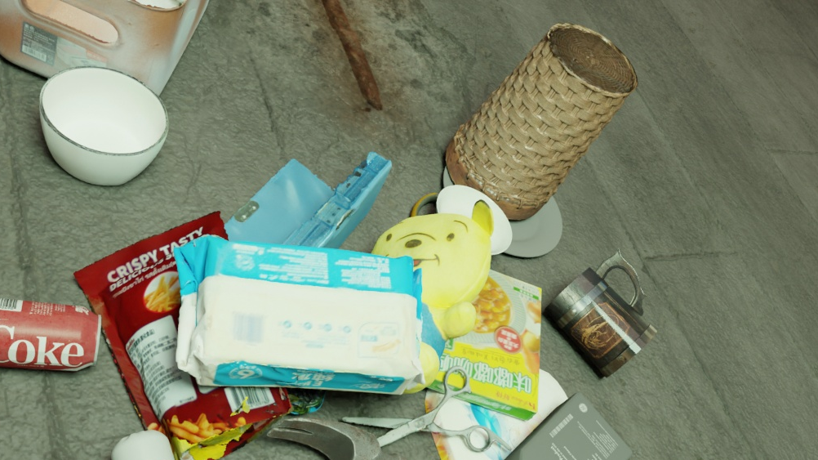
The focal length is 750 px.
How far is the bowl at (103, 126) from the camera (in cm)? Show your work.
Edges: (40, 124), (168, 124)
Real span ≈ 12.4 cm
Span in pixels = 168 − 40 = 128 px
Distance = focal length × real span ÷ span in pixels = 750 × 12.4 ÷ 128 = 72.7 cm
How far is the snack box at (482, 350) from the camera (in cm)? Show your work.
Edges: (522, 280), (481, 406)
Real span ≈ 14.2 cm
Span in pixels = √((522 − 481)² + (406 − 280)²) = 133 px
Distance = focal length × real span ÷ span in pixels = 750 × 14.2 ÷ 133 = 80.1 cm
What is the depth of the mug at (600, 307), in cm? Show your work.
Edges: (564, 338), (636, 273)
Real span ≈ 11.4 cm
Span in pixels = √((636 − 564)² + (338 − 273)²) = 97 px
Distance = focal length × real span ÷ span in pixels = 750 × 11.4 ÷ 97 = 88.1 cm
